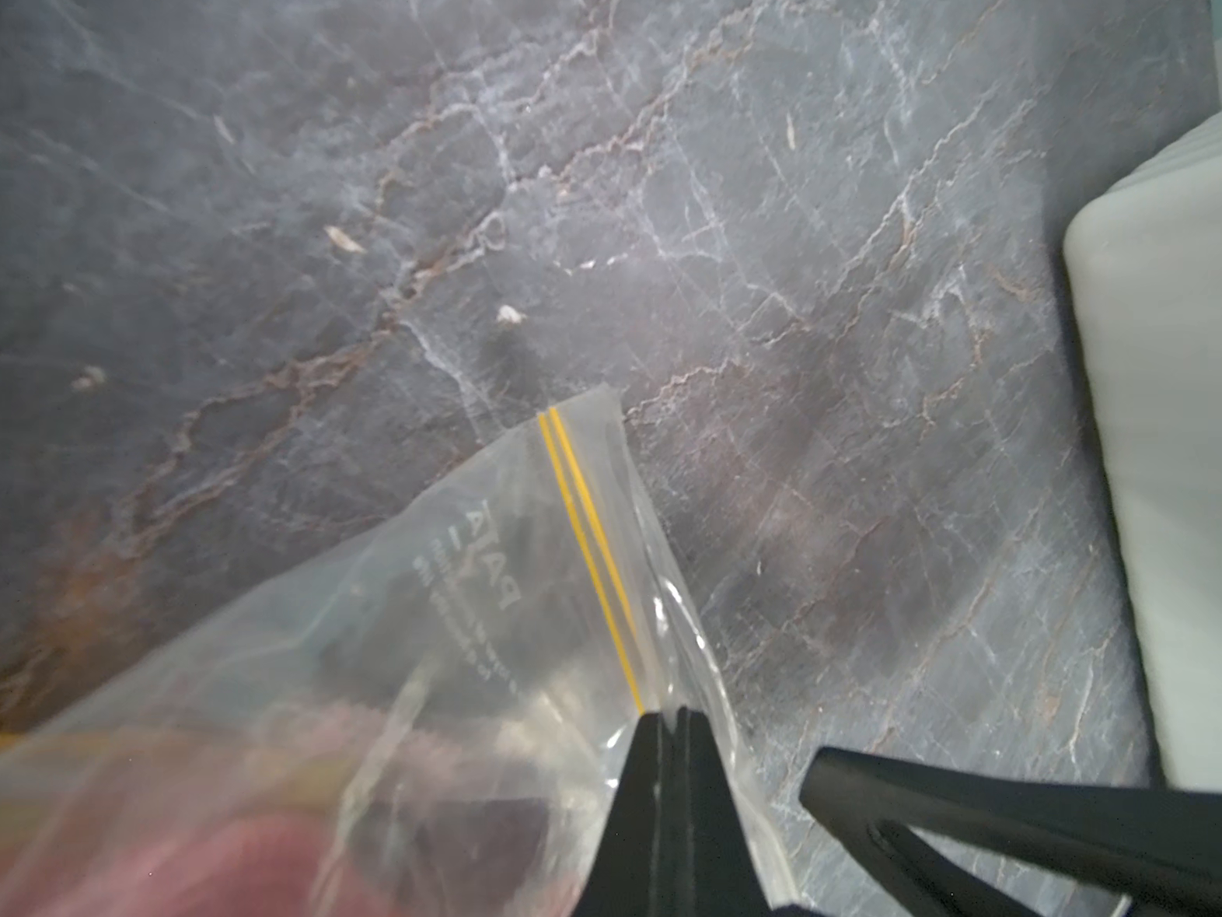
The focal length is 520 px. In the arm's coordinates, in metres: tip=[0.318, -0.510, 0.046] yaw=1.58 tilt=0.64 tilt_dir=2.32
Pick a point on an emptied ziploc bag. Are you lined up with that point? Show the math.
Emptied ziploc bag: at (389, 655)
Spot straight below the gripper: (612, 681)
Offset right in the picture ≈ -0.044 m
Offset up in the picture ≈ 0.014 m
Picture right, in the arm's axes = (cos(yaw), sin(yaw)) = (cos(1.58), sin(1.58)) = (-0.009, 1.000)
Picture up, in the arm's axes = (-sin(yaw), cos(yaw)) = (-1.000, -0.009)
Move = offset right × picture right + offset up × picture up = -0.044 × (-0.009, 1.000) + 0.014 × (-1.000, -0.009) = (-0.014, -0.044) m
New position = tip + move = (0.318, -0.510) + (-0.014, -0.044) = (0.304, -0.554) m
Distance to move = √((-0.014)² + (-0.044)²) = 0.046 m
Lined up (within 0.02 m)? 0.046 ≥ 0.02, so no
